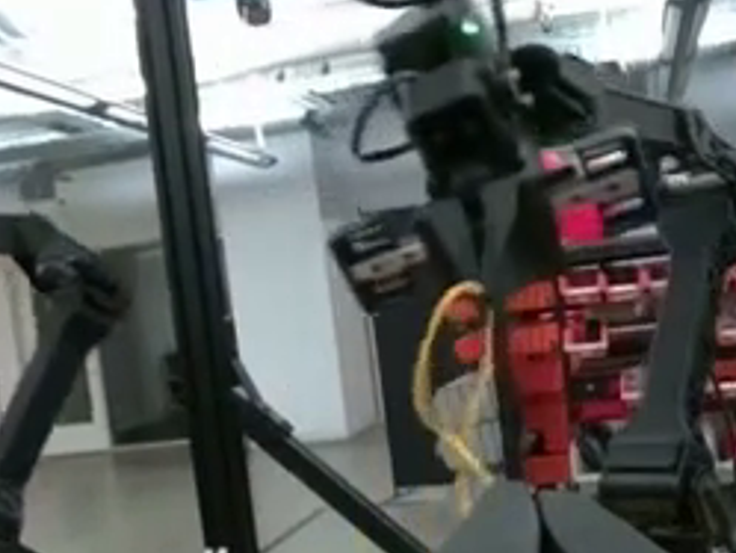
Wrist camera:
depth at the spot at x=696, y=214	0.8 m
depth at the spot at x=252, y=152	4.7 m
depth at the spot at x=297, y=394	4.5 m
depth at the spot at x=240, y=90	4.6 m
